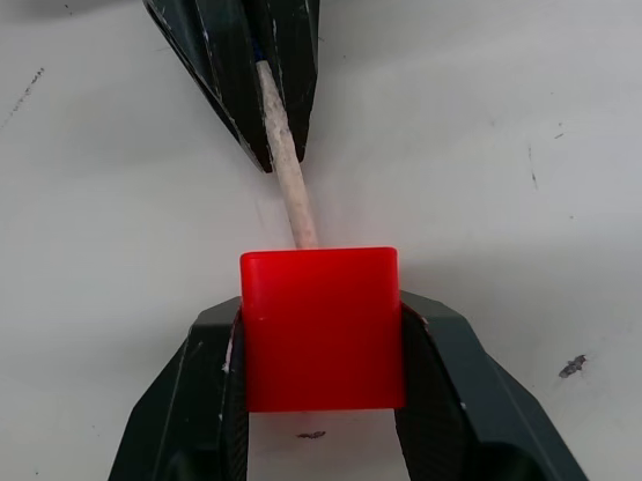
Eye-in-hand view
<question>How broad is the red block near (x=321, y=326)?
A: 0.04 meters
B: 0.07 meters
C: 0.03 meters</question>
<answer>C</answer>
